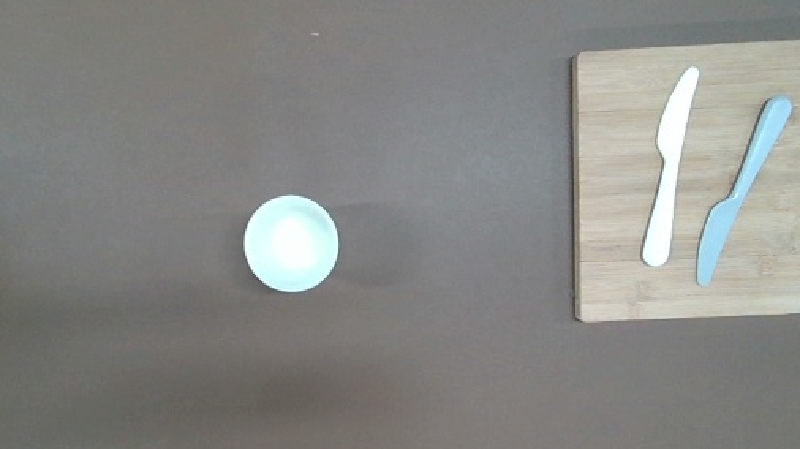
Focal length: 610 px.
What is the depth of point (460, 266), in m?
0.568
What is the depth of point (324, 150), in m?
0.560
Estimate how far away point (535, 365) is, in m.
0.577
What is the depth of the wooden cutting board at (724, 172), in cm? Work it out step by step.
Actual size ≈ 23.9 cm
Endpoints: (722, 45), (727, 315)
Size in the image = sqrt((727 - 722)^2 + (315 - 45)^2) = 270 px
Depth = focal length * actual size / size in the image = 610 * 23.9 / 270 = 54.0 cm
